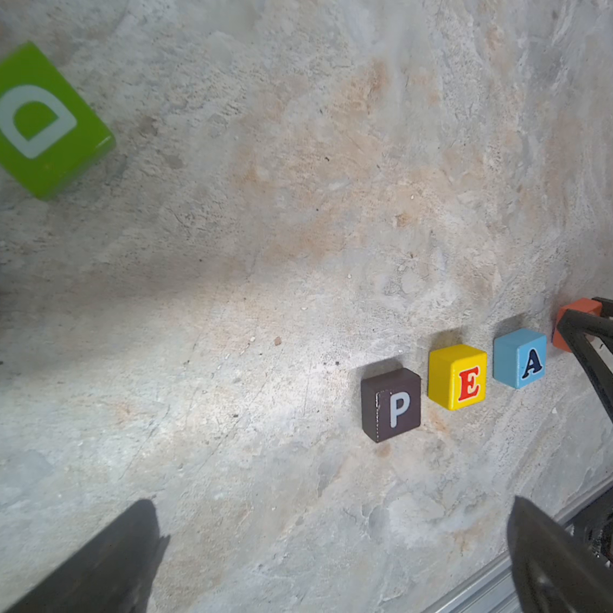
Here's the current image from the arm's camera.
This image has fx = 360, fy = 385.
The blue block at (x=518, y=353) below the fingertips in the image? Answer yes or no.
No.
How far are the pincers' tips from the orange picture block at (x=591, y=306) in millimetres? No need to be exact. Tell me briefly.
About 259 millimetres straight-line.
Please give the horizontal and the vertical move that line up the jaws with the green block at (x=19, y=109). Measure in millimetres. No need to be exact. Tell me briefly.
Shift 89 millimetres to the left and 88 millimetres up.
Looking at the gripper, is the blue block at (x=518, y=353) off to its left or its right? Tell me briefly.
Right, as far as I can tell.
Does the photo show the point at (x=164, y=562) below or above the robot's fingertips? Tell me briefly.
In the photo, the point at (x=164, y=562) is below the robot's fingertips.
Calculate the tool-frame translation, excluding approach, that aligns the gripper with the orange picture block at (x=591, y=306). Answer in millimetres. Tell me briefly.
Go 188 millimetres to the right and 34 millimetres down.
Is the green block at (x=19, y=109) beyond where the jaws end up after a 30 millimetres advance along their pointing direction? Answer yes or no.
yes
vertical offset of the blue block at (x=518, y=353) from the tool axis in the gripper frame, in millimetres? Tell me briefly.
You'd move 42 millimetres down.
